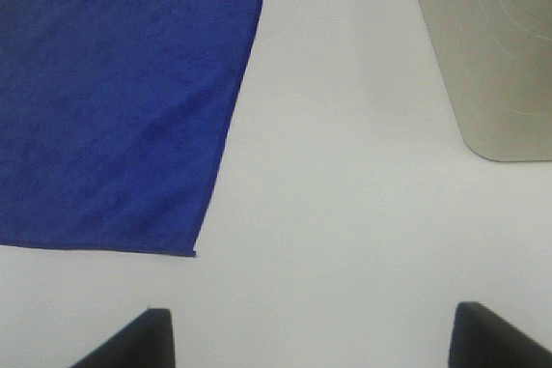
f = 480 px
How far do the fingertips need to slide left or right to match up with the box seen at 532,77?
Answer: Roughly 16.2 cm to the right for the box seen at 532,77.
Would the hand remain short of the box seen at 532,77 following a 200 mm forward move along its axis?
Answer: yes
